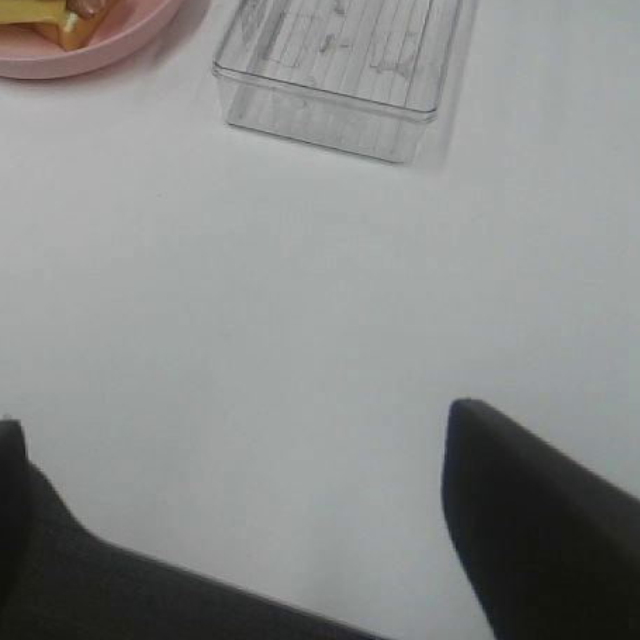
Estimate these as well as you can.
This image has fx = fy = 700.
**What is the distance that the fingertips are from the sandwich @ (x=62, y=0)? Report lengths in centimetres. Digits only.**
41.7

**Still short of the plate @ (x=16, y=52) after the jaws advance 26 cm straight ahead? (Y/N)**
Y

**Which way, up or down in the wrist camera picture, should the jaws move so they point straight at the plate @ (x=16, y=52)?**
up

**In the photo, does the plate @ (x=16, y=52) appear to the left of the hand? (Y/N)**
Y

